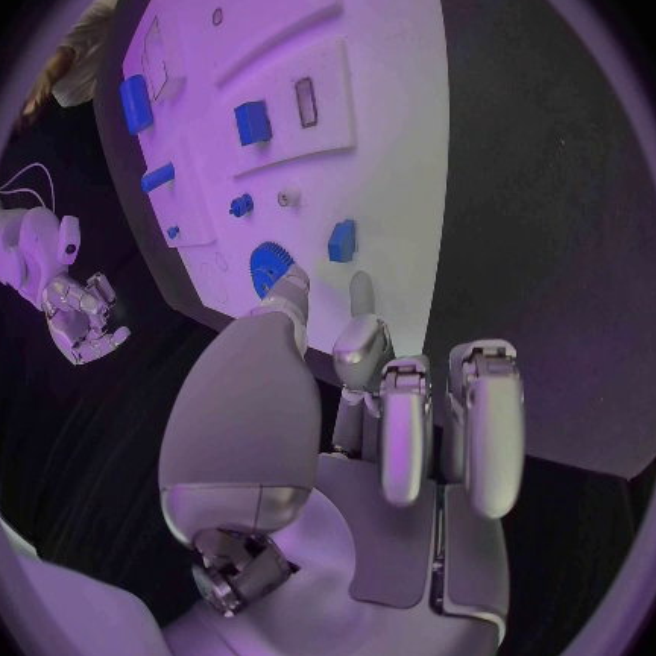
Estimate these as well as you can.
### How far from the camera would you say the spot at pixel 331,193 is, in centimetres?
13.0 centimetres

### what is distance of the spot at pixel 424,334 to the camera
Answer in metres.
0.155 metres

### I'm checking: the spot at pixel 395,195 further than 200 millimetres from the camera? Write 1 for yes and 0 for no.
0

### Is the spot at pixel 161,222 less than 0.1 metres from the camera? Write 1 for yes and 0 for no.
0

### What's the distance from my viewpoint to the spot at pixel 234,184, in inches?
6.4 inches

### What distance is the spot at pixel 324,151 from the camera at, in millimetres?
108 millimetres

